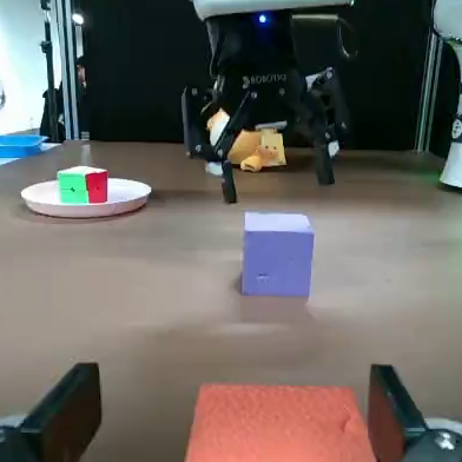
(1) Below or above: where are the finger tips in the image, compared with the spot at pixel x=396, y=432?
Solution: above
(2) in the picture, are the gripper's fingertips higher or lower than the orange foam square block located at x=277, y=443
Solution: higher
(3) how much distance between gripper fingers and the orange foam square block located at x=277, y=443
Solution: 27 mm
